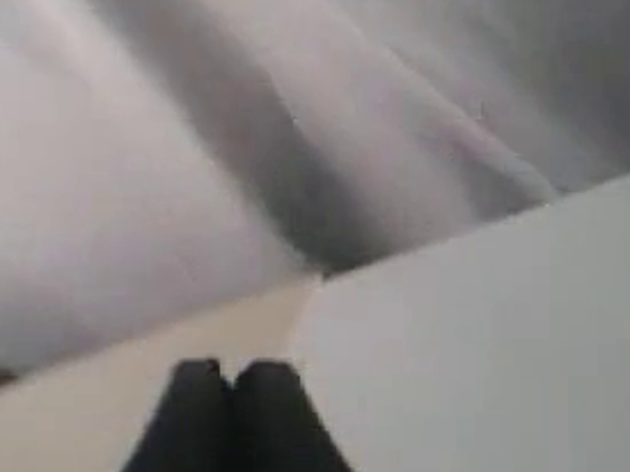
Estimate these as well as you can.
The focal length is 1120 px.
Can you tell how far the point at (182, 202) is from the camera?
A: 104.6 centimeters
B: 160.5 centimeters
A: 104.6 centimeters
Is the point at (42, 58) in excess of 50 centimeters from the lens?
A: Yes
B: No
A: Yes
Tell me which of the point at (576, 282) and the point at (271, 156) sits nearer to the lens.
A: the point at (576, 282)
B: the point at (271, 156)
A: the point at (576, 282)
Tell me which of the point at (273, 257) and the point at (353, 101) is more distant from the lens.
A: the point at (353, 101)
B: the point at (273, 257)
B: the point at (273, 257)
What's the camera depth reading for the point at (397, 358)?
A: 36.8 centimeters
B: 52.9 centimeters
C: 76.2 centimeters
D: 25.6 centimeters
C: 76.2 centimeters
